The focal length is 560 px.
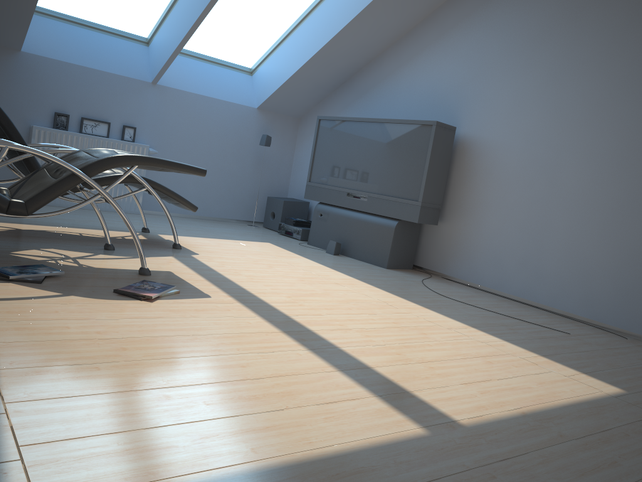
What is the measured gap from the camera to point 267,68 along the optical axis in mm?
7019

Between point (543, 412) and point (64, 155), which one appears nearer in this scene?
point (543, 412)

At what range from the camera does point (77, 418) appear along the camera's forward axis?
1.53 m

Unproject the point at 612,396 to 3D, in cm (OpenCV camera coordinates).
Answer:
(133, 71, 254)

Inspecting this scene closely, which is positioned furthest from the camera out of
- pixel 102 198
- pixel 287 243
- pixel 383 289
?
pixel 287 243

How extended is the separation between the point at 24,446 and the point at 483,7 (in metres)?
5.26

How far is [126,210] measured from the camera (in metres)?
6.32

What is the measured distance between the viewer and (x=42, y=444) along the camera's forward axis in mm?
1372

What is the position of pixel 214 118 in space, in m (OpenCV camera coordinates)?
(-1.32, -1.51, 6.86)

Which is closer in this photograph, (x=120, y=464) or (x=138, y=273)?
(x=120, y=464)

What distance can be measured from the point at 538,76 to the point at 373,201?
6.15 feet

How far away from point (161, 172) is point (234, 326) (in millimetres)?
4404

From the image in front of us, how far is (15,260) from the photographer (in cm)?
321

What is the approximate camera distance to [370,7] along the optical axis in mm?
5587

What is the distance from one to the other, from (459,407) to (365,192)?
379 centimetres

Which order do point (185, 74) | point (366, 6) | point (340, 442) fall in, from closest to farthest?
point (340, 442)
point (366, 6)
point (185, 74)

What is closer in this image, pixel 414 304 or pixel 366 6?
pixel 414 304

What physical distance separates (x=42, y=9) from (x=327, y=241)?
3849 mm

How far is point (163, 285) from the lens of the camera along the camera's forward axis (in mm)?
3078

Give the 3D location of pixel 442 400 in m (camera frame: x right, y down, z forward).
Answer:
(0.47, 0.61, 2.13)

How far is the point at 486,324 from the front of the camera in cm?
362

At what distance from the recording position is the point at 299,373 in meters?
2.15

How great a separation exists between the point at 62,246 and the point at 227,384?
2422 millimetres
